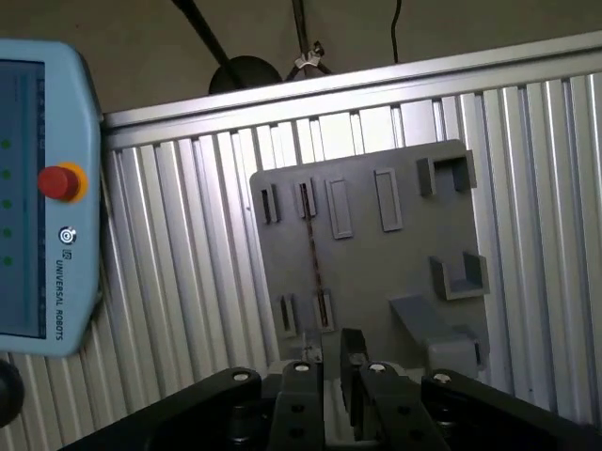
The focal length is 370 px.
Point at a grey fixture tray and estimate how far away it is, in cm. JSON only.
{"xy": [404, 270], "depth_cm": 36.0}
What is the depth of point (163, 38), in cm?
113.0
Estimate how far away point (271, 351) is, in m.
0.381
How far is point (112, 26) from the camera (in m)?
1.137
